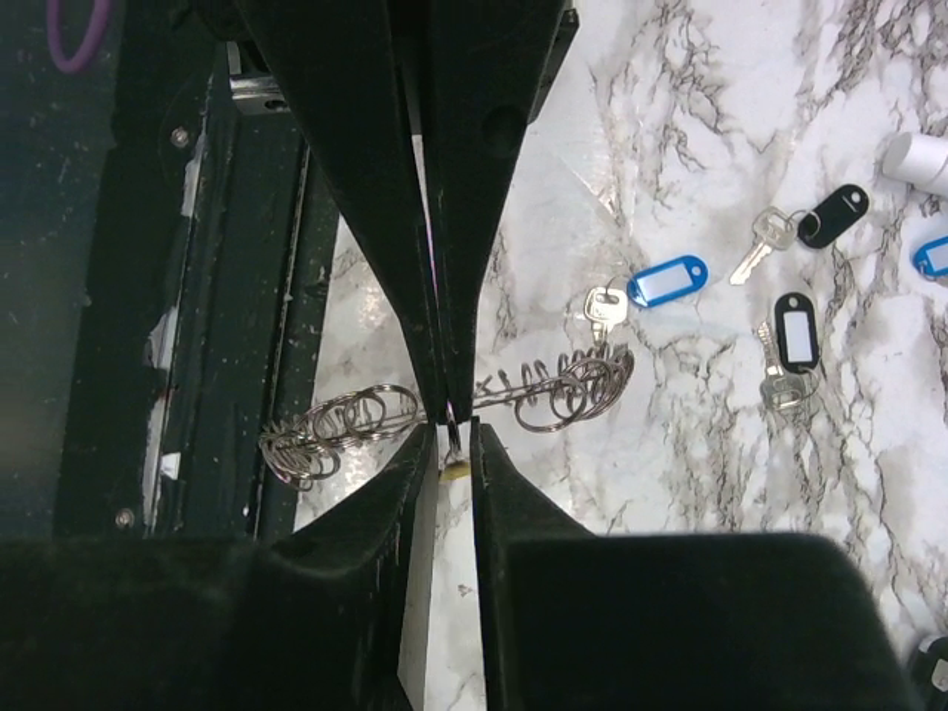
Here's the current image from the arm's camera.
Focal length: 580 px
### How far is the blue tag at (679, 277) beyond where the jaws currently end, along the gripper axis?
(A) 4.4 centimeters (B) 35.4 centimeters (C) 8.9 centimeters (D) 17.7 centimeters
(D)

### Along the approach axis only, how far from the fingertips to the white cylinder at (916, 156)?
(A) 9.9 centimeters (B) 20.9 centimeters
(B)

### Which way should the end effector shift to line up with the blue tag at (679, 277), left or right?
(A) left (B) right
(B)

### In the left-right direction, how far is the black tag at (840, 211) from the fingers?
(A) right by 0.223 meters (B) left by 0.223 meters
(A)

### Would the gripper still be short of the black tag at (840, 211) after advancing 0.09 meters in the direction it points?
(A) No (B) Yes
(B)

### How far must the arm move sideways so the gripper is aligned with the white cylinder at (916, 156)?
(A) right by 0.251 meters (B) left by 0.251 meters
(A)

